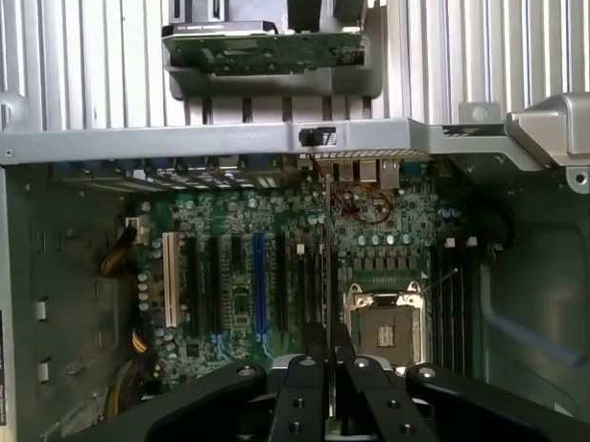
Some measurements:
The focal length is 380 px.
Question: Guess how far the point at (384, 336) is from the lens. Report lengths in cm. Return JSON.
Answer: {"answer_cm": 35.3}

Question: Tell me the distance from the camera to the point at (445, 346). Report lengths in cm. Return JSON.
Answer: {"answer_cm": 35.2}

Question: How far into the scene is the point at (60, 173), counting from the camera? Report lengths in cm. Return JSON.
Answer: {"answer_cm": 24.2}

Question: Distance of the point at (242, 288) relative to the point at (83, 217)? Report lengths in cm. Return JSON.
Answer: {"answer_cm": 14.7}

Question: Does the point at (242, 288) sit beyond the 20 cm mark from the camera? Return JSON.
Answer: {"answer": true}

